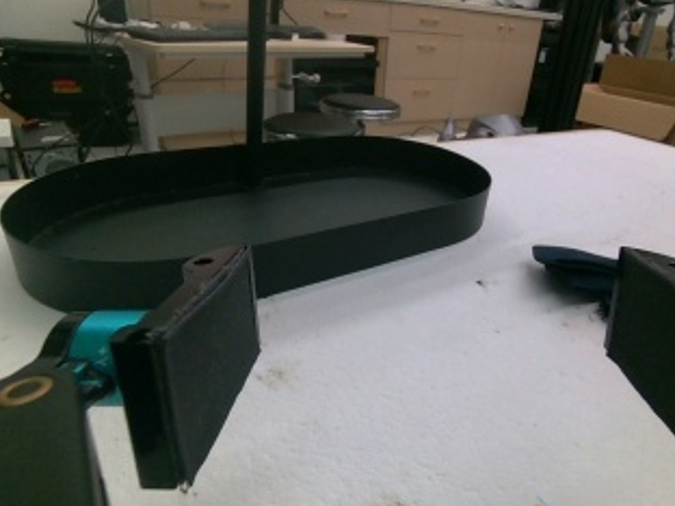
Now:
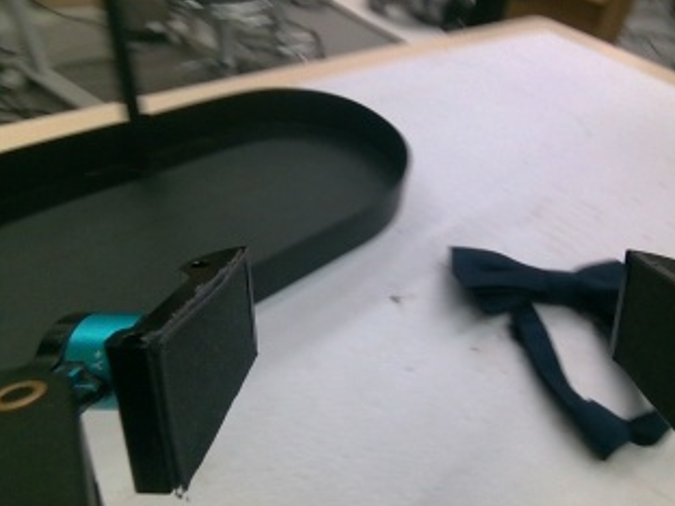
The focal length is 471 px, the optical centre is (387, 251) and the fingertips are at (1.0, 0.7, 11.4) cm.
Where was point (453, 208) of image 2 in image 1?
[533, 230]
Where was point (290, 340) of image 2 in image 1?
[378, 301]
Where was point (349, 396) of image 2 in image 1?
[436, 344]
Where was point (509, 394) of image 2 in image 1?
[601, 361]
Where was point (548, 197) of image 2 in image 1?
[628, 230]
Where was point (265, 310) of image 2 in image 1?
[354, 280]
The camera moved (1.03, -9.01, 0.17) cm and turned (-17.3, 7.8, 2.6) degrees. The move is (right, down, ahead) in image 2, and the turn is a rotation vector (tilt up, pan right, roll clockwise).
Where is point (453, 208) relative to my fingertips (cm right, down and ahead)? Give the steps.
Same point in image 1: (533, 230)
Lens distortion: small
With the camera's turn undone = (533, 230) rotated by (17.3, -7.8, -2.6) degrees = (467, 78)
Shift in y = 78 - 208 = -130 px
Pixels from centre = 78 - 251 = -173 px
Depth = (focal length * move down - pixels from centre * move ahead) / shift = (471 * (-9.01) - (-173) * 0.17) / (-130) = (-4243.71 - (-29.41)) / (-130) = -4214.3 / (-130) = 32.4 cm
Right of the camera = (x - centre x) * depth / focal length = (453 - 387) * 32.4 / 471 = 4.5 cm
Down from the camera = (y - centre y) * depth / focal length = (208 - 251) * 32.4 / 471 = -3.0 cm
Offset = (right, down, depth) - fingertips = (4.5, -3.0, 32.4) - (1.0, 0.7, 11.4) = (3.5, -3.7, 21.0) cm
Between the fingers? no
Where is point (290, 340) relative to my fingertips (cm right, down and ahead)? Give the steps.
Same point in image 1: (378, 301)
Lens distortion: small
With the camera's turn undone = (378, 301) rotated by (17.3, -7.8, -2.6) degrees = (311, 159)
Shift in y = 159 - 340 = -181 px
Pixels from centre = 159 - 251 = -92 px
Depth = (focal length * move down - pixels from centre * move ahead) / shift = (471 * (-9.01) - (-92) * 0.17) / (-181) = (-4243.71 - (-15.64)) / (-181) = -4228.07 / (-181) = 23.4 cm
Right of the camera = (x - centre x) * depth / focal length = (290 - 387) * 23.4 / 471 = -4.8 cm
Down from the camera = (y - centre y) * depth / focal length = (340 - 251) * 23.4 / 471 = 4.4 cm
Offset = (right, down, depth) - fingertips = (-4.8, 4.4, 23.4) - (1.0, 0.7, 11.4) = (-5.8, 3.7, 12.0) cm
Between the fingers? no
